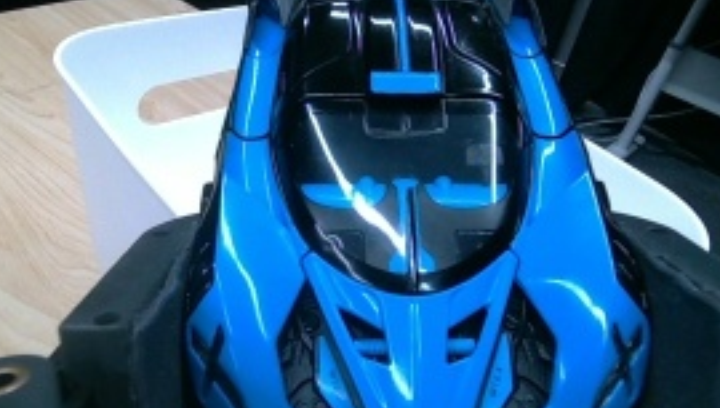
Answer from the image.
i need the depth for pixel 44,78
A rough figure will do. Answer in a sentence.
Answer:
The depth is 51cm.
What's farther from the viewpoint: pixel 580,385 or pixel 689,196? Tell me briefly.
Answer:
Farther: pixel 689,196
Which of the two, pixel 601,134 or pixel 164,33, is further from the camera? Tell me briefly.
Answer:
Pixel 601,134, I'd say.
